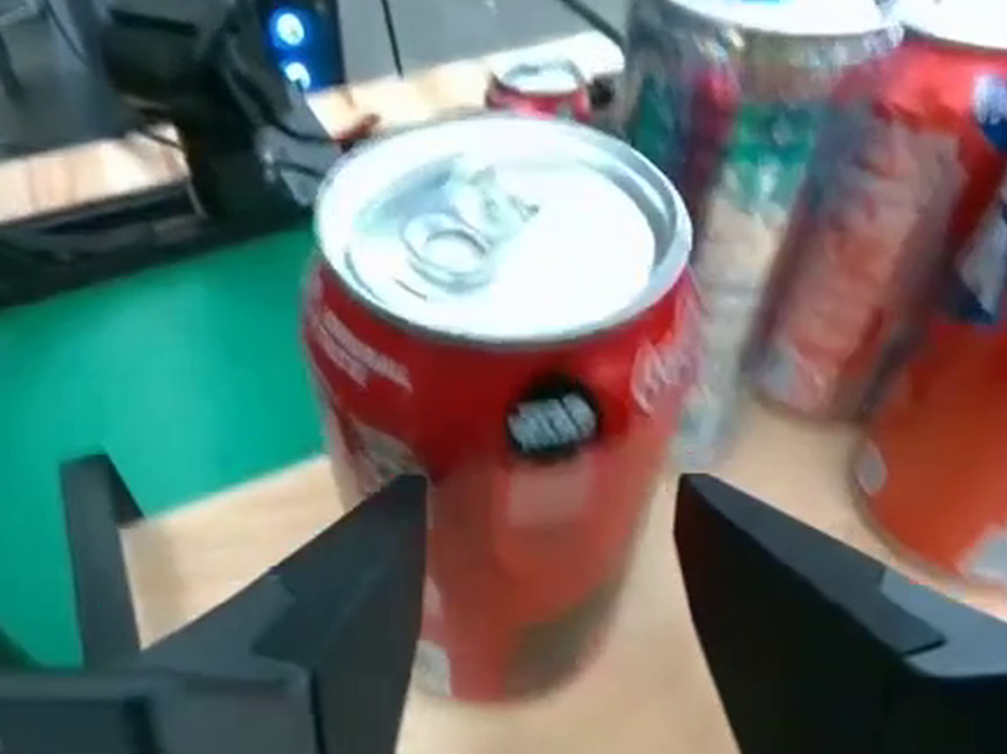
[request] What is the depth value of the can?
[reply] 0.098 m.
[request] Not the length, the width: how wide is the can?
[reply] 0.054 m.
